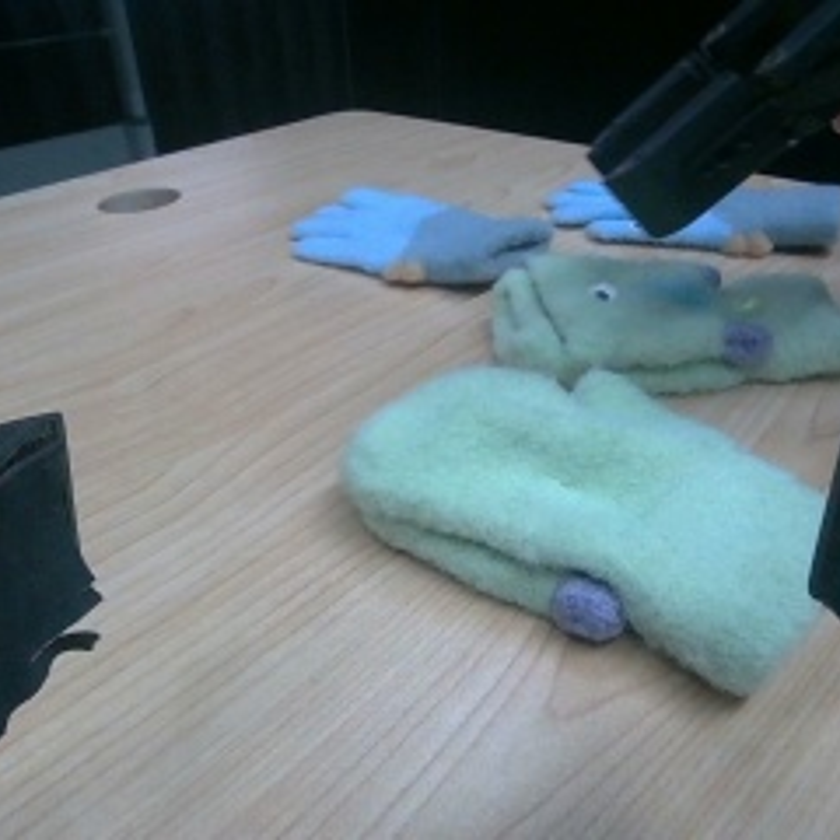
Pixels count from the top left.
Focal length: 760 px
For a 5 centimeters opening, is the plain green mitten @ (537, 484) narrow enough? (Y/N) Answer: N
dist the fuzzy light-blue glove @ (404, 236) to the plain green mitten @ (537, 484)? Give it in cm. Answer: 19.9 centimeters
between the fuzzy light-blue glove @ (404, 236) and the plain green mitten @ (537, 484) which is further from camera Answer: The fuzzy light-blue glove
